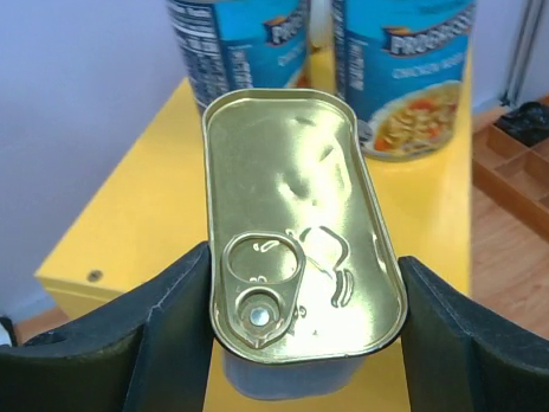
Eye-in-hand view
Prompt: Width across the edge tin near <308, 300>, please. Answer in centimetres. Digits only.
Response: 5.2

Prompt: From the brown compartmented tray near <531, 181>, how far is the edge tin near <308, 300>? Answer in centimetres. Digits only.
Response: 72.7

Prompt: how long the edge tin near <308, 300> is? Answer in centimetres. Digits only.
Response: 10.5

